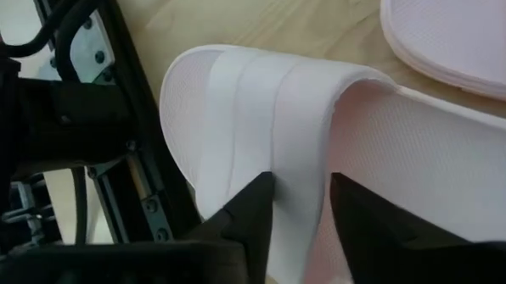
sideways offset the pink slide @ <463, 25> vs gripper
0.072 meters right
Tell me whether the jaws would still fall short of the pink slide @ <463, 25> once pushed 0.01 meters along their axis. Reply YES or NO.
YES
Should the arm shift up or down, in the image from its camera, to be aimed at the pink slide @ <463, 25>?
up
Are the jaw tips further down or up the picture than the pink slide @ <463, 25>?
down
